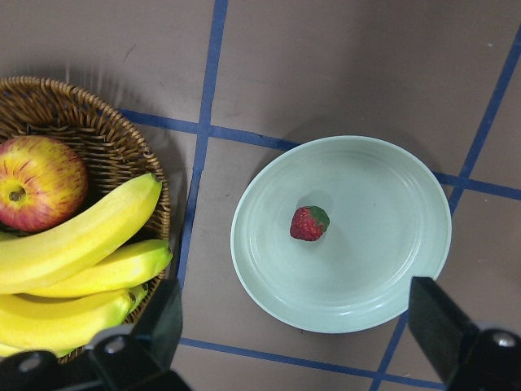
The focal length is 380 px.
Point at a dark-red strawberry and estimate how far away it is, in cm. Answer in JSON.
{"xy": [310, 221], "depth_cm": 32.7}
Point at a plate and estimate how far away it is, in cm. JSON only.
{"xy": [340, 283], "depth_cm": 37.5}
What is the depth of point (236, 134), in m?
0.33
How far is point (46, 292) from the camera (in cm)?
31.9
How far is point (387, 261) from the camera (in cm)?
36.8
